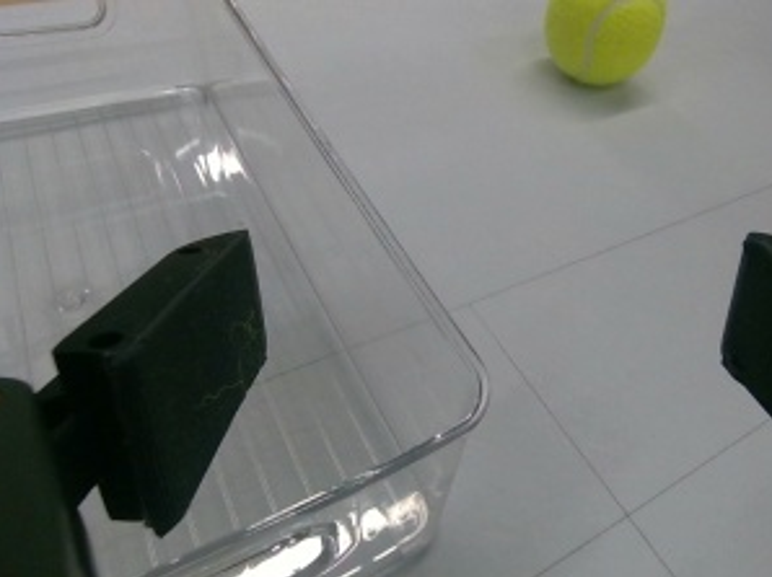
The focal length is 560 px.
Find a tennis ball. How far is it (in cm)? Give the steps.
Position in the image: (602, 32)
Opposite edges: (547, 42), (656, 42)
Span in the image = 656 - 547 = 109 px
Physical span ~ 5.8 cm
Distance = focal length * physical span / span in the image = 560 * 5.8 / 109 = 29.8 cm
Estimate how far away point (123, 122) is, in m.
0.251
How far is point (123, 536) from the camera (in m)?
0.144
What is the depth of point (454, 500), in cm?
16.5
